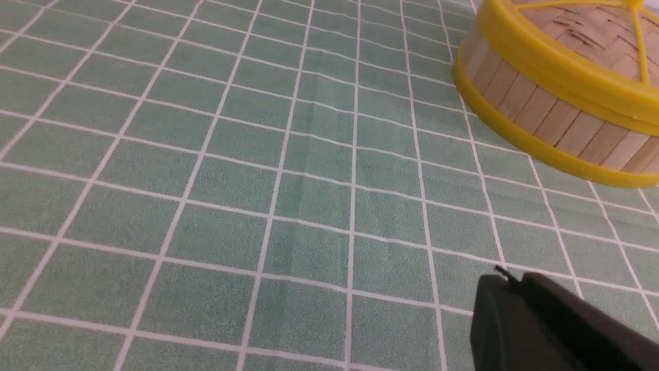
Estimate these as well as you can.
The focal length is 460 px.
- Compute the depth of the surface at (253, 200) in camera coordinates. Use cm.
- Looks like 26.6 centimeters.
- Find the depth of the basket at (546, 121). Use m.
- Close to 0.353 meters.
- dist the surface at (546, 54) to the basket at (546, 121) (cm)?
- Estimated: 5.1 centimeters.
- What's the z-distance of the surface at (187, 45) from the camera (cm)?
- 36.0 centimeters, roughly.
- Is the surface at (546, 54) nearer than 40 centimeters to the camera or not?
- yes
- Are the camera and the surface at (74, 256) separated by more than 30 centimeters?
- no
